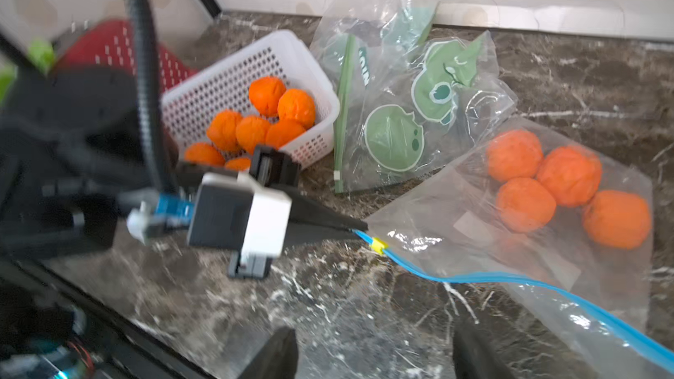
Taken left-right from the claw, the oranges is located 245 mm to the right.
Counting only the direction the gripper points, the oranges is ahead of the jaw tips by 257 mm.
